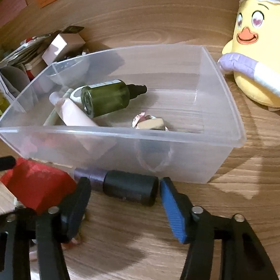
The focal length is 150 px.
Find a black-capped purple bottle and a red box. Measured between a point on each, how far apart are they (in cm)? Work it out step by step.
Black-capped purple bottle: at (126, 188), depth ~ 11.9 cm
Red box: at (37, 184), depth ~ 13.5 cm
Gap in the image plane ~ 9.4 cm
Depth gap = 13.5 - 11.9 = 1.6 cm
Straight-line distance = sqrt(gap in the image plane**2 + depth gap**2) = sqrt(9.4**2 + 1.6**2) = 9.5 cm
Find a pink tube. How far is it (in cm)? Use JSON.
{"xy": [76, 114], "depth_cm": 19.5}
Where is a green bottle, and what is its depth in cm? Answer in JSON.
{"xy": [107, 99], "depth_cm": 17.4}
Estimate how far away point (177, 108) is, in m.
0.193
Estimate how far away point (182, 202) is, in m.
0.082
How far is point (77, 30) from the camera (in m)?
0.251
